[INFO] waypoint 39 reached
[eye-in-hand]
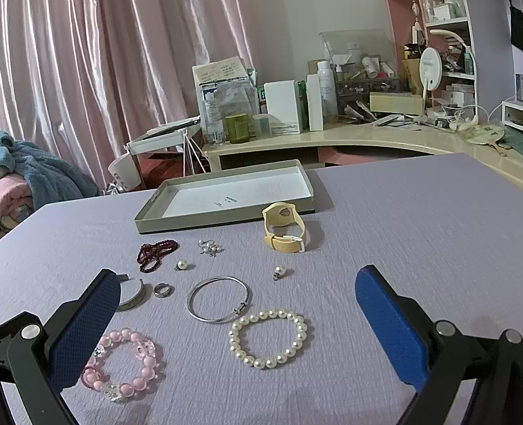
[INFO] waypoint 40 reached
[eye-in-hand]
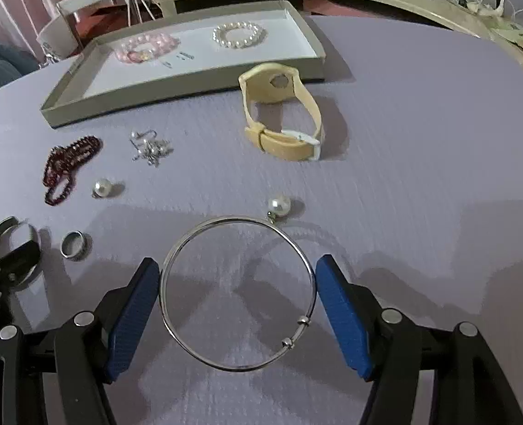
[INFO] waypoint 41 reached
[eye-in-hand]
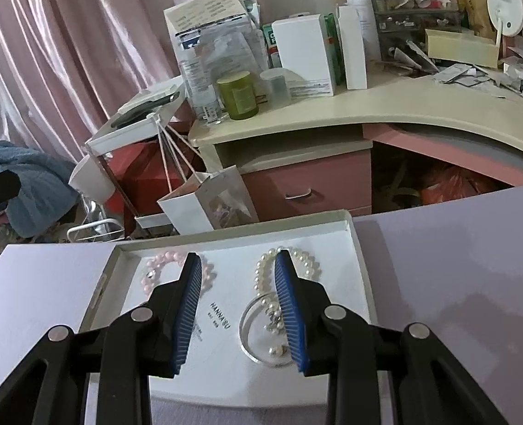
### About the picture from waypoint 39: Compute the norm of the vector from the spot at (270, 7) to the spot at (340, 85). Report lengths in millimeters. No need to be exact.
476

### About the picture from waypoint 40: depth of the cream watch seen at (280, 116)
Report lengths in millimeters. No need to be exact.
219

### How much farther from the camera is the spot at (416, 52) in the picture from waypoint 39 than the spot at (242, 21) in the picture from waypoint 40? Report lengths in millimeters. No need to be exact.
609

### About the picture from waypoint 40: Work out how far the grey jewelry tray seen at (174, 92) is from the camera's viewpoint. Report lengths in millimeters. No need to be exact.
232

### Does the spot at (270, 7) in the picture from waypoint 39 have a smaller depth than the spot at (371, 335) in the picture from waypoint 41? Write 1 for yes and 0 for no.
0

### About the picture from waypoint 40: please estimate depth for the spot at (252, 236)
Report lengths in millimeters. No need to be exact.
165

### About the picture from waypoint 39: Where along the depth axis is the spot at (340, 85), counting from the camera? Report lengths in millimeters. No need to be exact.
1047

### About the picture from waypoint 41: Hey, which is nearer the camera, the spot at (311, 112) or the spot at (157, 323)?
spot at (157, 323)

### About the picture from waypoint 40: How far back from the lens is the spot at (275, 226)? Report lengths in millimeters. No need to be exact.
167

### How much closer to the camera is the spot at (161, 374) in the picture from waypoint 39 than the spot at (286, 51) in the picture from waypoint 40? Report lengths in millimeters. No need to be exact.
66

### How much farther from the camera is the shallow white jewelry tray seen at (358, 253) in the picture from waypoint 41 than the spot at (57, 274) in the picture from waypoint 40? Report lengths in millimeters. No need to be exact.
105

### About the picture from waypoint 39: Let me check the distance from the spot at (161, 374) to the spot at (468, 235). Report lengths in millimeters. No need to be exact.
393

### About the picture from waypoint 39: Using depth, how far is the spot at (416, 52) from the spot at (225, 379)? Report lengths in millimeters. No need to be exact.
1293

